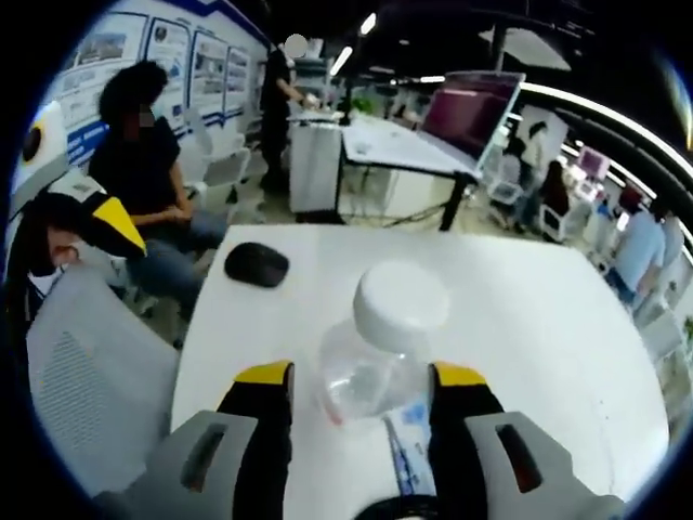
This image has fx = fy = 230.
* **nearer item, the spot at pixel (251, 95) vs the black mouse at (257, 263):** The black mouse at (257, 263)
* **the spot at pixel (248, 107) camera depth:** 115 inches
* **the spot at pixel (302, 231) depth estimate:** 16 inches
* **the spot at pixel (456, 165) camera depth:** 15 inches
